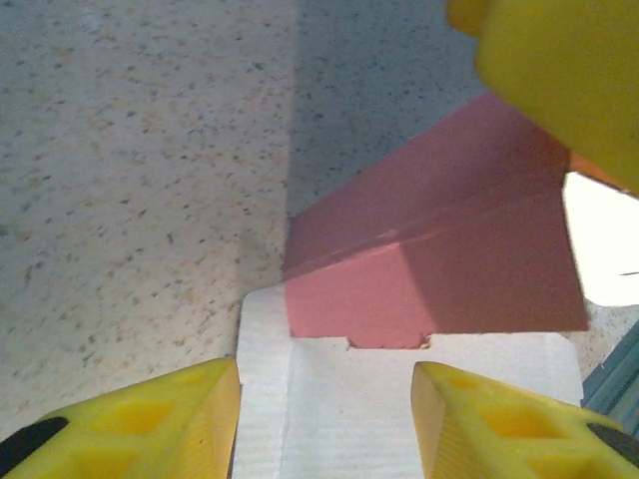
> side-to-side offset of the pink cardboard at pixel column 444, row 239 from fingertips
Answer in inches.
Just about 1.1 inches to the right.
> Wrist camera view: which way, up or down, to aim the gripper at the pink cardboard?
Looks like up.
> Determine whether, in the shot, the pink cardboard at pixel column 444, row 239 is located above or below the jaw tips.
The pink cardboard at pixel column 444, row 239 appears above the jaw tips in the shot.
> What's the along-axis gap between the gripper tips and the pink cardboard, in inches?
Approx. 0.6 inches.
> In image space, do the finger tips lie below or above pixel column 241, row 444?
In the 2D image, the finger tips are above pixel column 241, row 444.
